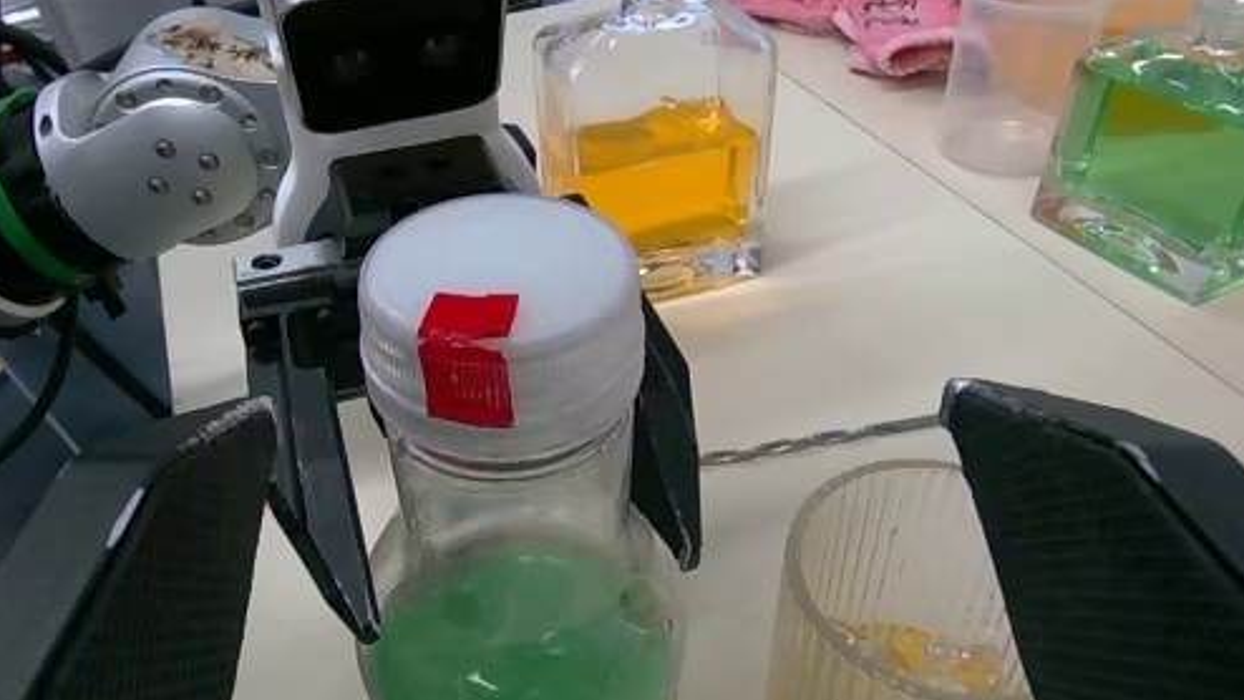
(1) will need to grip the white cap near x=499, y=300, how wide is it
Solution: About 3.5 cm.
(2) Say the depth of the white cap near x=499, y=300.
Solution: About 12.4 cm.
